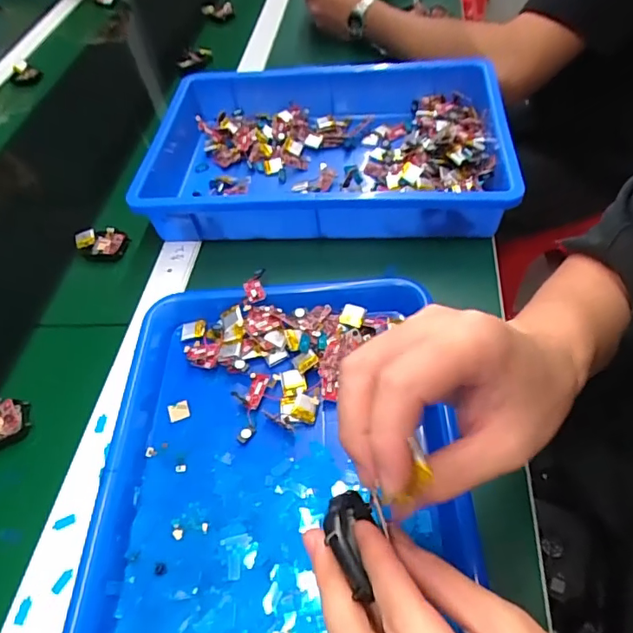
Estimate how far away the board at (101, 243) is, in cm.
54.8
